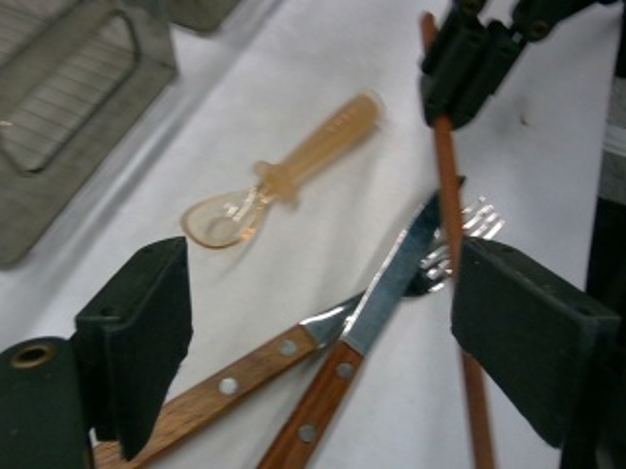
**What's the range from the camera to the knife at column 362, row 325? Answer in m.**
0.178

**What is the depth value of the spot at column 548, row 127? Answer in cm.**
25.5

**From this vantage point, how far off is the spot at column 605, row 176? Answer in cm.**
100.2

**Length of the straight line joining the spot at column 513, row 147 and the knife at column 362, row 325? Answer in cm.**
14.4

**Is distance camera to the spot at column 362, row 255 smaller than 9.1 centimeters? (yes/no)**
no

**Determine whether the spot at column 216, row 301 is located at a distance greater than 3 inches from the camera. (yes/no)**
yes

